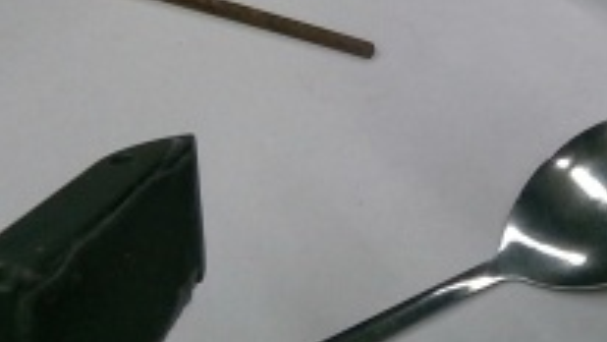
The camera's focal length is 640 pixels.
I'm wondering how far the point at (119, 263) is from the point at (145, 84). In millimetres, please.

144 mm

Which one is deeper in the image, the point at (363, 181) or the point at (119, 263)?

The point at (363, 181)

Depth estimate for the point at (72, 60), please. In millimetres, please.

221 mm

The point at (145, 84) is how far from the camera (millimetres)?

207 mm

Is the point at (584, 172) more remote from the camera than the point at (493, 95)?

No

